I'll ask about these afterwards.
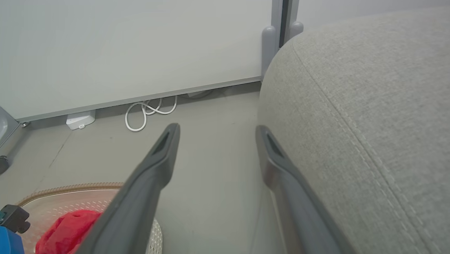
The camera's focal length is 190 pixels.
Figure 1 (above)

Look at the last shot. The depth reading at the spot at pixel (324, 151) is 16.7 cm.
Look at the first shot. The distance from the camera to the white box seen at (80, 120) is 68.3 cm.
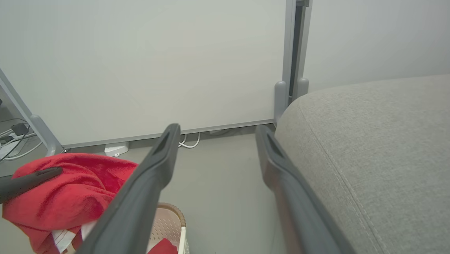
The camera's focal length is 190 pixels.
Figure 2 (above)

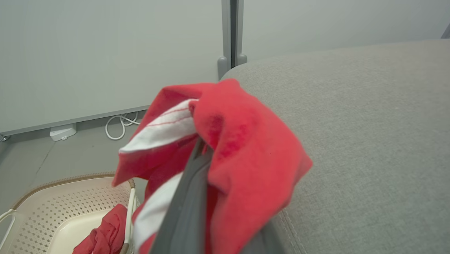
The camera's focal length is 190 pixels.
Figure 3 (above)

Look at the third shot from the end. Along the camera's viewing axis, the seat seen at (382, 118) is 14.5 cm out.
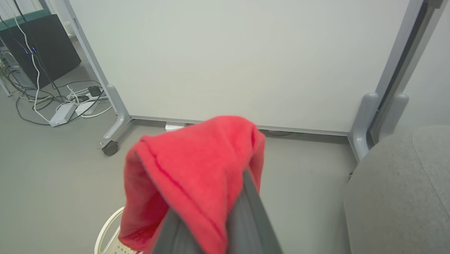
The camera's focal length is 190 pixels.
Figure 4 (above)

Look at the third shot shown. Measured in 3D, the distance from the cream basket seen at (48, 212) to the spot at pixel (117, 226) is 24.0 cm.
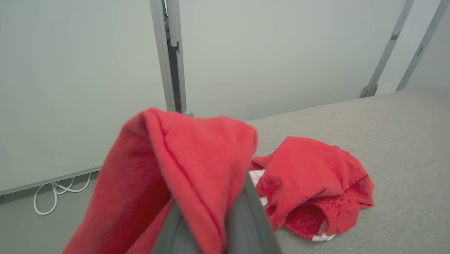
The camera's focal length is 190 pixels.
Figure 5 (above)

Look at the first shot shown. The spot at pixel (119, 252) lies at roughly 5.3 cm from the camera.
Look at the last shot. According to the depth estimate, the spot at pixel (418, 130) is 46.2 cm from the camera.
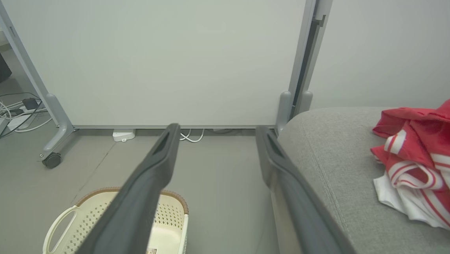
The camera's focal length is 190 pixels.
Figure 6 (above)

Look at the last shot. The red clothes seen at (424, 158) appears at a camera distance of 22.1 cm.
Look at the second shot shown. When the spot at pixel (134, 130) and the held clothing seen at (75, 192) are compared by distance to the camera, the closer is the held clothing seen at (75, 192).
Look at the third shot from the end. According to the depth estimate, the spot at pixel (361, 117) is 62.0 cm from the camera.
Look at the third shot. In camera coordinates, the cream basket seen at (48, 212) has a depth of 47.1 cm.
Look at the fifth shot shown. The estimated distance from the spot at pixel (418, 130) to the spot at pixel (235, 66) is 54.7 cm.
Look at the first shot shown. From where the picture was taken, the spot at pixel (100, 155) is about 59.8 cm away.
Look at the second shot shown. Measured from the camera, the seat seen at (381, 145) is 24.2 cm away.
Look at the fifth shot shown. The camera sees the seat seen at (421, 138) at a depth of 43.3 cm.
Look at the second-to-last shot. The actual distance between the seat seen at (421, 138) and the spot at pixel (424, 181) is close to 16.0 cm.
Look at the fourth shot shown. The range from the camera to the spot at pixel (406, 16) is 42.2 cm.
